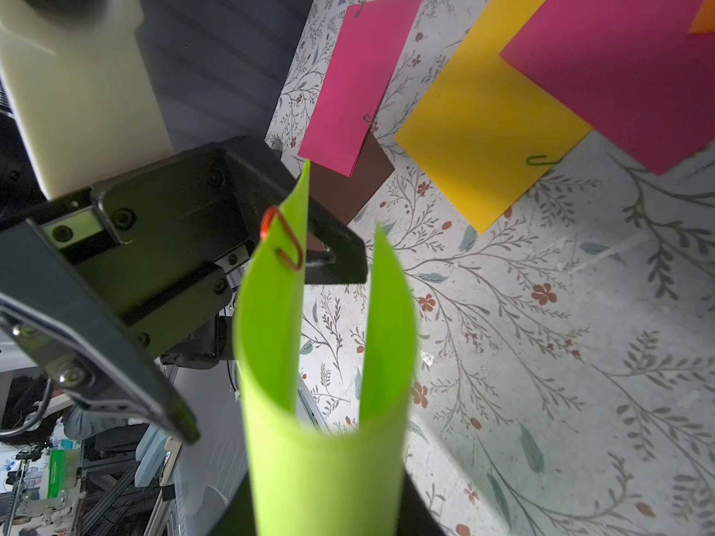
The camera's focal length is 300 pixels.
Q: For this image, determine the depth of the spot at pixel (589,413).
A: About 19.0cm.
Q: Find the depth of the spot at pixel (390,445).
A: Estimated at 4.6cm.
Q: Need to know the nearer one: the spot at pixel (280,147) or the spot at pixel (630,341).
A: That would be the spot at pixel (630,341).
Q: Compare the depth of the spot at pixel (434,399) and the spot at pixel (303,46); which is closer to the camera?
A: Pretty sure it's the spot at pixel (434,399).
Q: The spot at pixel (589,413) and the spot at pixel (487,137): distance?
A: It's about 19.4cm.
Q: How far from the camera would you say the spot at pixel (487,137) is?
A: 25.9cm or so.
